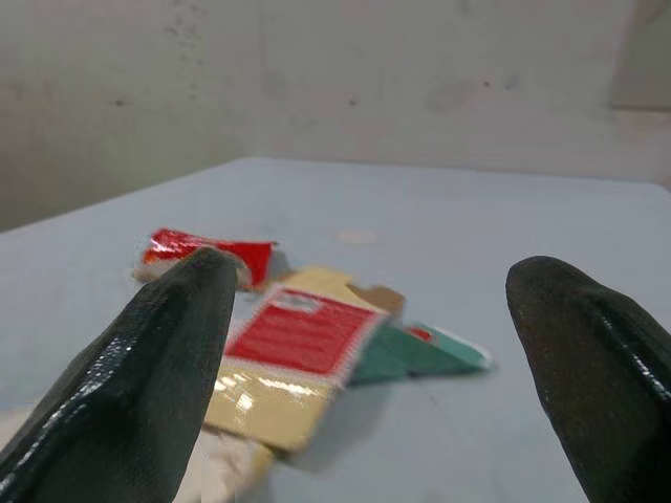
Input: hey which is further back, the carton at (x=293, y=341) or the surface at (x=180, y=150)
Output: The surface at (x=180, y=150)
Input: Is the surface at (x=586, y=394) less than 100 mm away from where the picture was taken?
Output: Yes
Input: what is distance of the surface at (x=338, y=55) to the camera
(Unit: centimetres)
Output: 84.2 cm
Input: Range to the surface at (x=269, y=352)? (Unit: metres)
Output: 0.251 m
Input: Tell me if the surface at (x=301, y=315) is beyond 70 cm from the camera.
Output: No
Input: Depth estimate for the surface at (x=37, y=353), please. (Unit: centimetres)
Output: 27.9 cm
